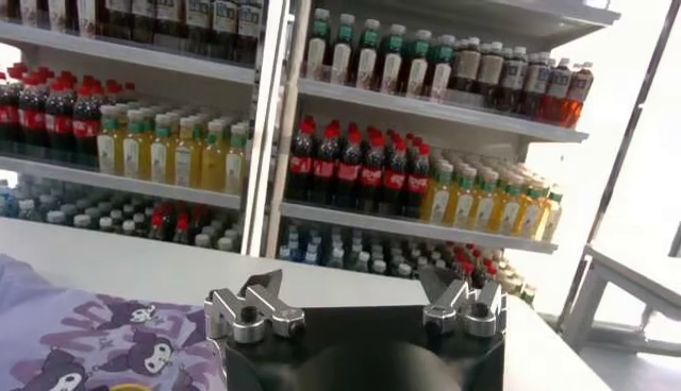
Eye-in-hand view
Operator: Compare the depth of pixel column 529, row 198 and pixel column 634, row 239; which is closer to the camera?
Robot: Comparing how far pixel column 529, row 198 and pixel column 634, row 239 are from the camera, the nearer is pixel column 529, row 198.
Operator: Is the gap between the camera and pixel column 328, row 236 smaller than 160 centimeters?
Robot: Yes.
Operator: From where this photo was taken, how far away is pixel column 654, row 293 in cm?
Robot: Pixel column 654, row 293 sits 77.2 centimeters from the camera.
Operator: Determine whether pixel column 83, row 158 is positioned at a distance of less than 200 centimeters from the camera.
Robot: Yes.
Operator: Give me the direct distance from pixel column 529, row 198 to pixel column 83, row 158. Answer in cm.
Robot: The estimated distance from pixel column 83, row 158 to pixel column 529, row 198 is 133.6 centimeters.
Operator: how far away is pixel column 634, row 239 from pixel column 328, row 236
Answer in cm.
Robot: The actual distance between pixel column 328, row 236 and pixel column 634, row 239 is close to 162.4 centimeters.
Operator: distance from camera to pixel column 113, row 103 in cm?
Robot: Pixel column 113, row 103 appears at a camera distance of 105.2 centimeters.
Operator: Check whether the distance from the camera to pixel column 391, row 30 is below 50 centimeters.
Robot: No.
